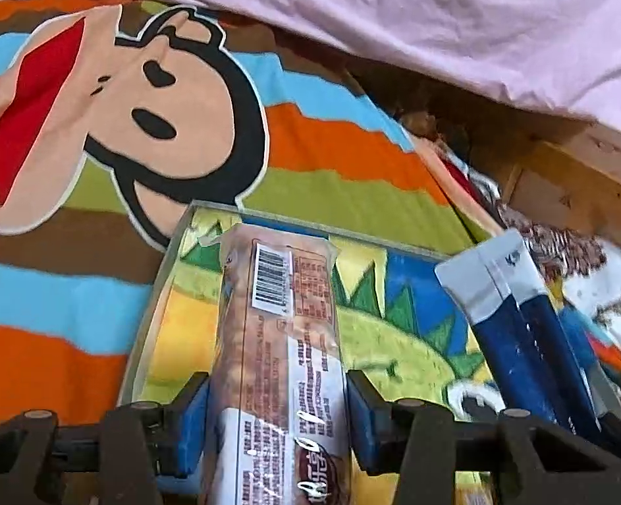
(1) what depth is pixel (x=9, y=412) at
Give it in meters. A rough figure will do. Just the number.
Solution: 0.20
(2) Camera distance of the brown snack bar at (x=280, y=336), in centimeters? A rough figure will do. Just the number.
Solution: 15
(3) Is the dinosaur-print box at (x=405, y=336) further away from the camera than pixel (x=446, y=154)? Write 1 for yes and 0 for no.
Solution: 0
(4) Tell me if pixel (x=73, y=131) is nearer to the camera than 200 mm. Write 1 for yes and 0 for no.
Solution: 0
